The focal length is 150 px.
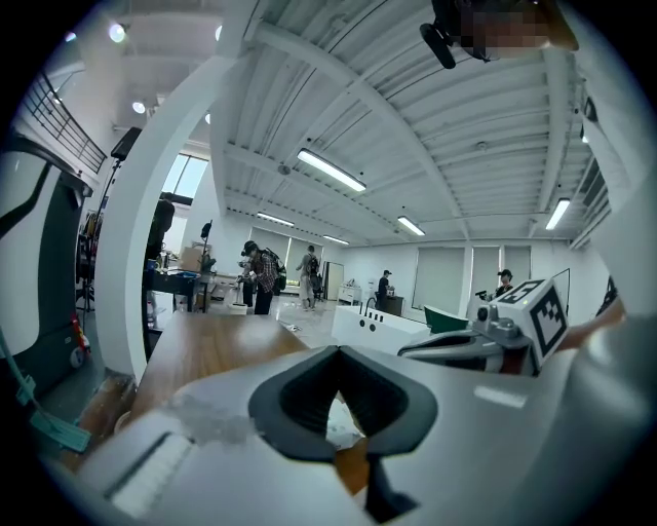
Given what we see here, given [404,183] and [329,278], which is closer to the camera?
[404,183]

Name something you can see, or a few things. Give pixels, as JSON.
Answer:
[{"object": "white pack", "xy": [343, 422]}]

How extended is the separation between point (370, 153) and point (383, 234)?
3341 mm

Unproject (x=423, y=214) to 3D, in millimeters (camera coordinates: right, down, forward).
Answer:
(2161, -1216, 3281)

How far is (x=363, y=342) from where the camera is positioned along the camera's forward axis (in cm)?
215.0

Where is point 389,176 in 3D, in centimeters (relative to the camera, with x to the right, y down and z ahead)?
(95.7, -149.5, 230.5)

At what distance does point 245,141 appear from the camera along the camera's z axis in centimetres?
184.1

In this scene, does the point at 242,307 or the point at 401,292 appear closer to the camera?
the point at 242,307

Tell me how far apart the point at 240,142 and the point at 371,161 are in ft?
6.807

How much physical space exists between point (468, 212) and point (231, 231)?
683.0 cm

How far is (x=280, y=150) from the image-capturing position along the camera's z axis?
2.054 m

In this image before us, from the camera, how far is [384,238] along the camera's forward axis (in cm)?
506.6

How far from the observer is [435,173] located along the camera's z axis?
1.756 m

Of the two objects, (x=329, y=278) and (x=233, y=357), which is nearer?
(x=233, y=357)

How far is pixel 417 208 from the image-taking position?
10.138 ft

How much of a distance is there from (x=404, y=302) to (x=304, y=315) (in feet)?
10.146

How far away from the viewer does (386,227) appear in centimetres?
396.7

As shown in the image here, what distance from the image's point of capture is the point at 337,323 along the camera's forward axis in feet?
8.728
